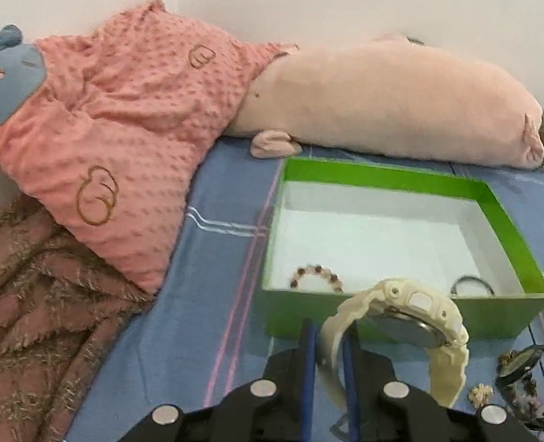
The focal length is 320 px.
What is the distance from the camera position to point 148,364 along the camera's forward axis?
25.3cm

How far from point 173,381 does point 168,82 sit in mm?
397

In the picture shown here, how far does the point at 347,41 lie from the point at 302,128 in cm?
30.7

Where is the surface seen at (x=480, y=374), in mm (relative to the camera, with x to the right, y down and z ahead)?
(194, 145, 227)

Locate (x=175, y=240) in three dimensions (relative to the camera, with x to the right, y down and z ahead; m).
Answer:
(-0.113, 0.021, 0.356)

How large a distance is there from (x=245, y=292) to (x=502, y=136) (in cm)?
52.4

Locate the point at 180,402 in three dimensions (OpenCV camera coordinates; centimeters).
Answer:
(-8.2, 14.7, 22.6)

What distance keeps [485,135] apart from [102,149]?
58.8 cm

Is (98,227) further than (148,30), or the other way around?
(148,30)

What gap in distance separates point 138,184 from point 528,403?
17.81 inches

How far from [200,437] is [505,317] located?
0.958 ft

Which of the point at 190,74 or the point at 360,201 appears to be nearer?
the point at 360,201

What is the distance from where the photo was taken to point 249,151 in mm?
565

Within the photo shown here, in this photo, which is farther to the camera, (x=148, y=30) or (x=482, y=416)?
(x=148, y=30)

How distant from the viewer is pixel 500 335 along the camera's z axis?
251 mm

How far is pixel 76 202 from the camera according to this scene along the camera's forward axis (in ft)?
0.81

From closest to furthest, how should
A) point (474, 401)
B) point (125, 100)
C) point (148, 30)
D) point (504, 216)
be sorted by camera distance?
point (474, 401), point (504, 216), point (125, 100), point (148, 30)

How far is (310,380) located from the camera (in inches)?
3.16

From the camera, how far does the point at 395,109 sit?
479 millimetres

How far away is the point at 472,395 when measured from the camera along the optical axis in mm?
206

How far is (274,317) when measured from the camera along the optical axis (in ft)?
0.83

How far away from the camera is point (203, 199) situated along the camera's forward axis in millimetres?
438

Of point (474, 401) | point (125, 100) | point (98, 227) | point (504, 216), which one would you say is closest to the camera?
point (474, 401)
